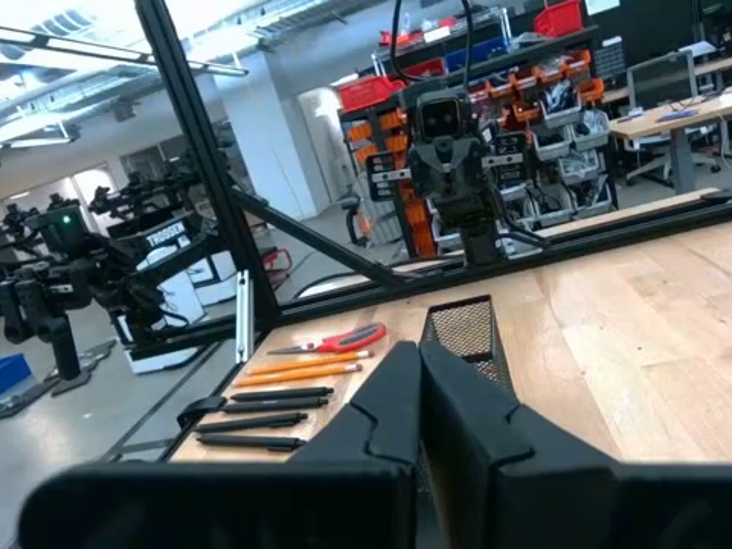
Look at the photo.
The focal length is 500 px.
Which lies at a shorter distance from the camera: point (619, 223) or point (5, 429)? Point (619, 223) is nearer the lens.
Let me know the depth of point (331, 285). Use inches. Around 34.4 inches.
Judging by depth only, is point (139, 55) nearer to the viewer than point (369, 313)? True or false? False
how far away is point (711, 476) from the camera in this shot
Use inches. 1.3 inches from the camera.
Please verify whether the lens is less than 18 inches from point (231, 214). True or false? False
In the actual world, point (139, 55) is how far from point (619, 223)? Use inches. It's about 188.6 inches.
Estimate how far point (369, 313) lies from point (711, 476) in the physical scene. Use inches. Roughly 27.6 inches.
